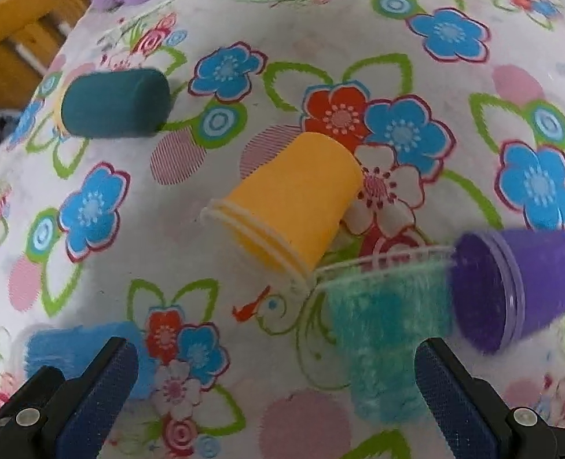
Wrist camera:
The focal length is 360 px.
<question>Does the photo show a dark teal cup? Write 1 for yes and 0 for no.</question>
<answer>1</answer>
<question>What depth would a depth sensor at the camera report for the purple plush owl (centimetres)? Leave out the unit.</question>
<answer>not visible</answer>
<question>Need depth of pixel (443,196) from the camera. In centimetres, please. Leave out the unit.</question>
<answer>22.7</answer>
<question>If I'm looking through this camera, how far away is pixel (15,374) (centimetres)? Leave out the unit.</question>
<answer>24.8</answer>
<question>Give me the range from the camera to the teal-green cup @ (382,345). In centimetres, please. Leave out the unit.</question>
<answer>14.9</answer>
<question>Where in the image can you see the orange cup?</question>
<answer>(296,200)</answer>
<question>At which pixel can you see the purple cup, and how far away, in centimetres?</question>
<answer>(521,287), 12.8 centimeters</answer>
